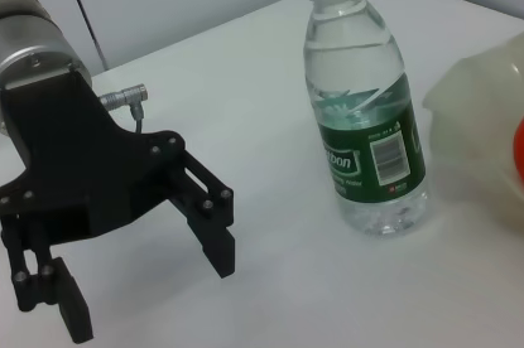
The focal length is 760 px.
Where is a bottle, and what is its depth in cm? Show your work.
Location: (364, 116)
Endpoints: (310, 105), (408, 80)
Size in the image = √((408 − 310)² + (105 − 80)²) = 101 px
Physical size ≈ 6.0 cm
Distance from the camera = focal length × physical size / size in the image = 760 × 6.0 / 101 = 45.1 cm
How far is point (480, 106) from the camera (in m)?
0.53
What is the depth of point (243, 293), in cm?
47.3
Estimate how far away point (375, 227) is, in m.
0.48
